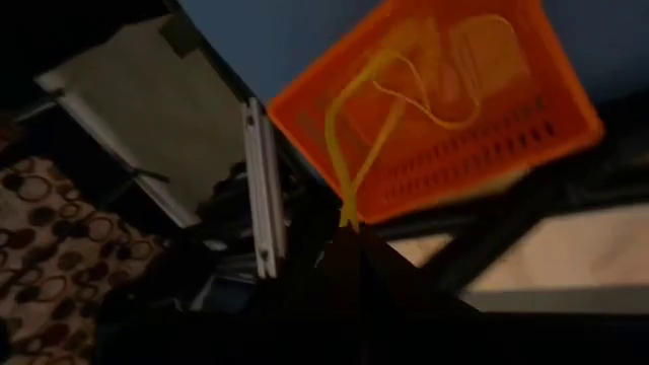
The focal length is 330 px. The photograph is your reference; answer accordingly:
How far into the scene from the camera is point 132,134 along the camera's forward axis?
1.606m

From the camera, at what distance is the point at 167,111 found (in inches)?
56.60

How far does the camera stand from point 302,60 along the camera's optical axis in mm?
245

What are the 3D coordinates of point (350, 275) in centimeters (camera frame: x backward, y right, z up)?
(-7.2, 0.5, -2.0)

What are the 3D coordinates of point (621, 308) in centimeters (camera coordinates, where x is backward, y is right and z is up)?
(-31.1, 28.0, -11.9)

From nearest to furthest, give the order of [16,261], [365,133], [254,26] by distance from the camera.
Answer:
[254,26] → [365,133] → [16,261]

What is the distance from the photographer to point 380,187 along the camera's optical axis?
0.871 feet

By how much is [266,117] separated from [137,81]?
136.7 cm

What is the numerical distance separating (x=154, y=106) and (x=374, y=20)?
1.526 m

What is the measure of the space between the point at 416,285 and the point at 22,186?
1852mm

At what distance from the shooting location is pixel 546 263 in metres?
0.300

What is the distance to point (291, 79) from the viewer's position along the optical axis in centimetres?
25.9

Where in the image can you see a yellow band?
(365,133)

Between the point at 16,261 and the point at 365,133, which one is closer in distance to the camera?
the point at 365,133

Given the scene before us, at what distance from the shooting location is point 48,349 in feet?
4.739

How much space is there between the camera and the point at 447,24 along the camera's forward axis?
0.650 feet

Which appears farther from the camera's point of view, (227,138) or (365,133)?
(227,138)

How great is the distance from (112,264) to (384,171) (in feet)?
6.097
